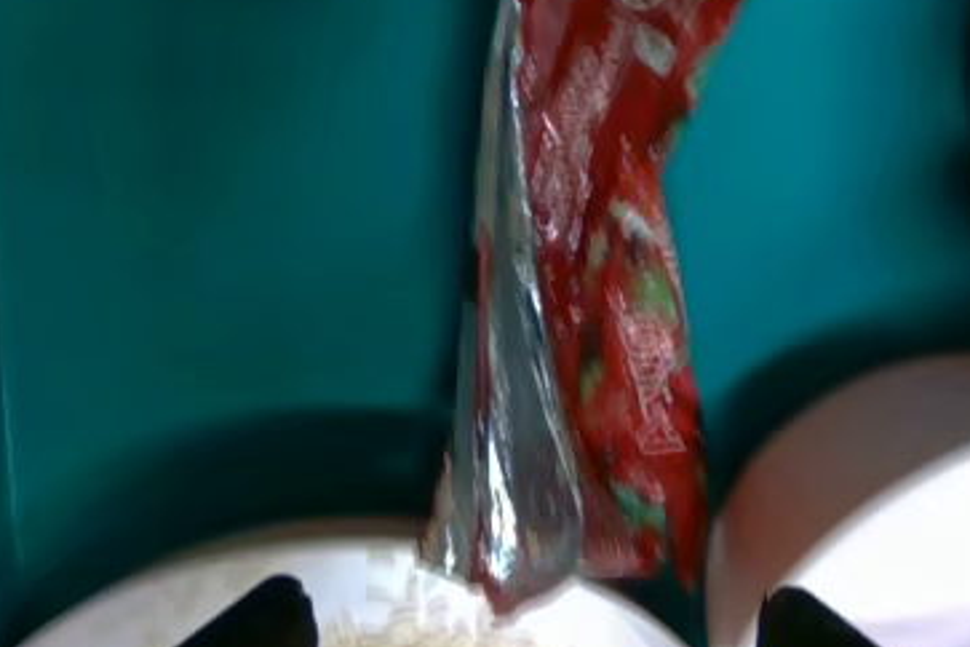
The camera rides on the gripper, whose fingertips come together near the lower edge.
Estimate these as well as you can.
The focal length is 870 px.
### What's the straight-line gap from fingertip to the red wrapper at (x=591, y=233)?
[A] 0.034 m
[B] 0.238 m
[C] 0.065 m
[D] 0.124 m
C

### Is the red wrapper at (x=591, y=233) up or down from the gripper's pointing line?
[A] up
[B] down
A

